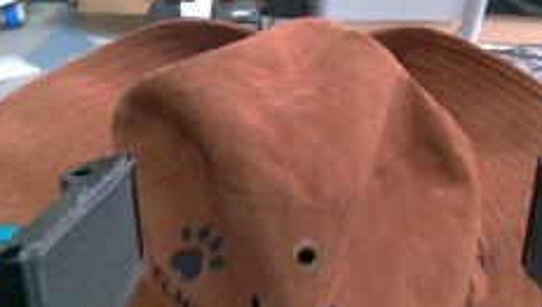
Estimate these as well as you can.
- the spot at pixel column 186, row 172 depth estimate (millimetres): 179
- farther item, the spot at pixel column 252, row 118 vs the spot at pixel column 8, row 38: spot at pixel column 8, row 38
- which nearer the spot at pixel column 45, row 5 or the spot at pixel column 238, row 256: spot at pixel column 238, row 256
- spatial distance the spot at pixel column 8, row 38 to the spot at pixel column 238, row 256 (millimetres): 2563
